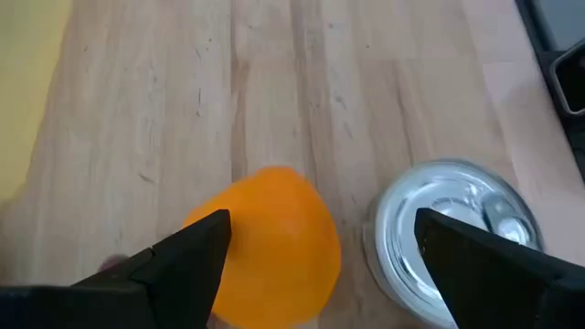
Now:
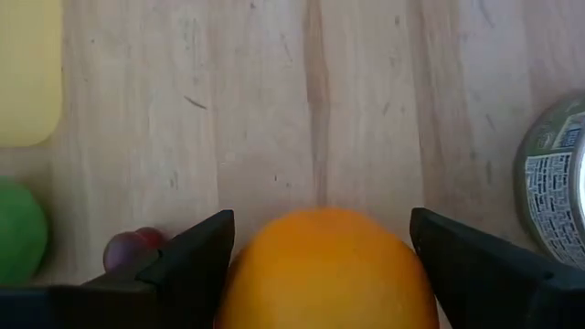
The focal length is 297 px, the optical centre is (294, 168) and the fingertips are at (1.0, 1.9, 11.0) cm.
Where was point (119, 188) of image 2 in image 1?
[70, 244]
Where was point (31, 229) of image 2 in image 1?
out of view
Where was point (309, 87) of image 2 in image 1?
[233, 173]
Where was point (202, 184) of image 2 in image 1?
[142, 241]
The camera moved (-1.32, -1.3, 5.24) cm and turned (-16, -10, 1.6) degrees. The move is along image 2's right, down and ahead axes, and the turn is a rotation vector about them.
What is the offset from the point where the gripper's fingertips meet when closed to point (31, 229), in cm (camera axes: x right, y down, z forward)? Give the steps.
In image 1: out of view, so can't triangulate
Depth by eye ≈ 13.5 cm
Right of the camera = (x - centre x) × depth / focal length = (31 - 294) × 13.5 / 297 = -12.0 cm
Down from the camera = (y - centre y) × depth / focal length = (229 - 168) × 13.5 / 297 = 2.8 cm
From the fingertips = (right, down, depth) - fingertips = (-12.0, 2.8, 13.5) - (1.0, 1.9, 11.0) = (-13.0, 0.9, 2.5) cm
If I closed now, would that point be between the fingertips? no
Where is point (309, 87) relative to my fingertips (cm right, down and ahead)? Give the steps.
In image 1: (233, 173)
Lens distortion: small
With the camera's turn undone = (233, 173) rotated by (16, 10, -1.6) degrees = (284, 90)
Disparity in x = 284 - 309 = -25 px
Pixels from centre = 284 - 294 = -10 px
Depth = (focal length × move right - pixels from centre × move ahead) / disparity = (297 × (-1.32) - (-10) × 5.24) / (-25) = (-392.04 - (-52.4)) / (-25) = -339.64 / (-25) = 13.6 cm
Right of the camera = (x - centre x) × depth / focal length = (309 - 294) × 13.6 / 297 = 0.7 cm
Down from the camera = (y - centre y) × depth / focal length = (87 - 168) × 13.6 / 297 = -3.7 cm
From the fingertips = (right, down, depth) - fingertips = (0.7, -3.7, 13.6) - (1.0, 1.9, 11.0) = (-0.3, -5.6, 2.6) cm
If I closed now, would that point be between the fingertips? no
